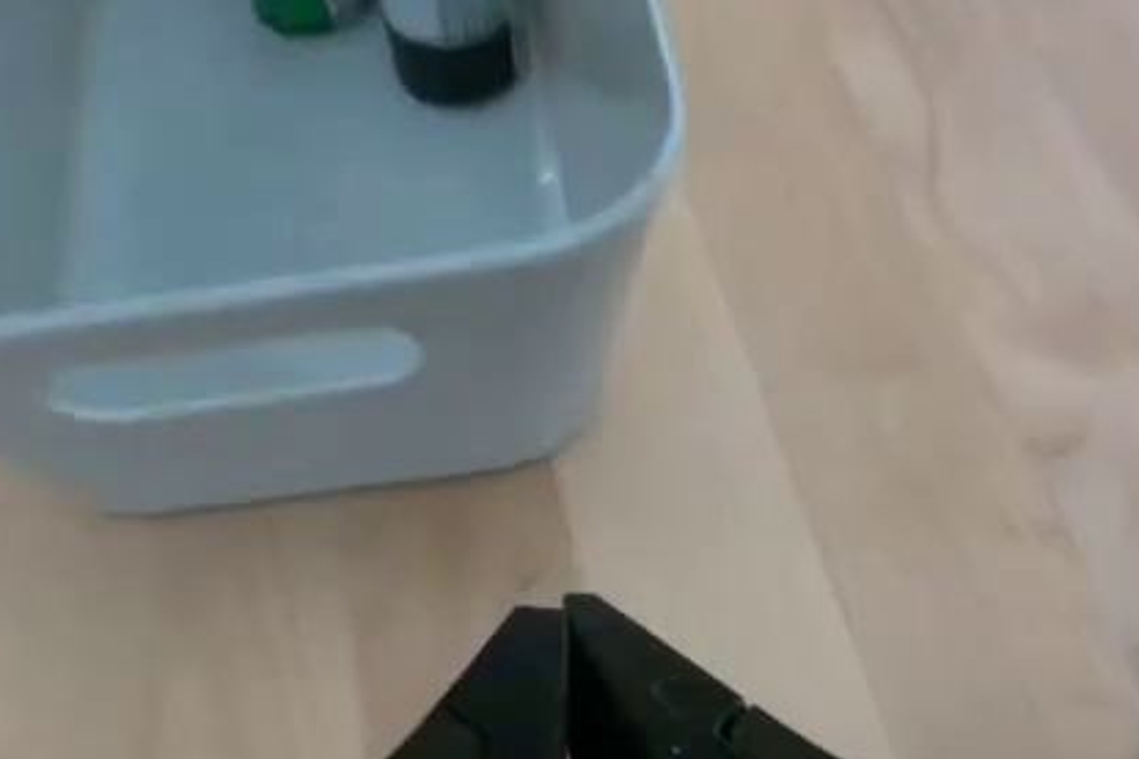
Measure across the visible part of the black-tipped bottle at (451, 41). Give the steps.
True size ≈ 2.8 cm
Opposite edges: (392, 41), (513, 41)
Size in pixels = 513 − 392 = 121 px
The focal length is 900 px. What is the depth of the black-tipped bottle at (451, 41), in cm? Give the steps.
Depth = focal length × true size ÷ size in pixels = 900 × 2.8 ÷ 121 = 20.8 cm
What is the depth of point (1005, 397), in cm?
18.5
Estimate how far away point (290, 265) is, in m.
0.214
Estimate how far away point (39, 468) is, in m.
0.163
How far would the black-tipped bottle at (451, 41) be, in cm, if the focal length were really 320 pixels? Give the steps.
Depth = focal length × true size ÷ size in pixels = 320 × 2.8 ÷ 121 = 7.4 cm
